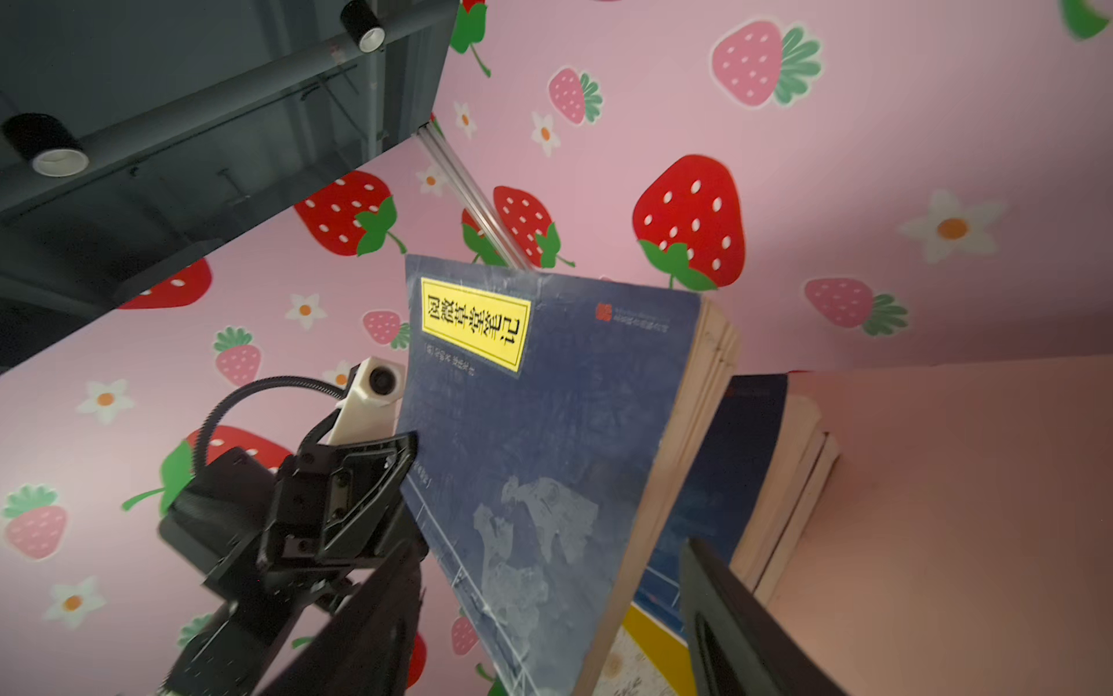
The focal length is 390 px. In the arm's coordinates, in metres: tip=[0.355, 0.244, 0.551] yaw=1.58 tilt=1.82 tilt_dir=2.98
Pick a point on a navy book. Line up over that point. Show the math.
Navy book: pixel (550, 366)
Spot straight below the gripper: below the image
Error right in the image ≈ 0.020 m
Error up in the image ≈ 0.066 m
Image right, in the arm's axes = (cos(yaw), sin(yaw)) = (cos(1.58), sin(1.58)) = (-0.009, 1.000)
Image up, in the arm's axes = (-sin(yaw), cos(yaw)) = (-1.000, -0.009)
Move = error right × image right + error up × image up = 0.020 × (-0.009, 1.000) + 0.066 × (-1.000, -0.009) = (-0.066, 0.019) m
Target = tip + move = (0.355, 0.244) + (-0.066, 0.019) = (0.289, 0.263) m
Distance to move = √((-0.066)² + 0.019²) = 0.069 m
Lined up before moving (within 0.02 m)? 0.069 ≥ 0.02, so no
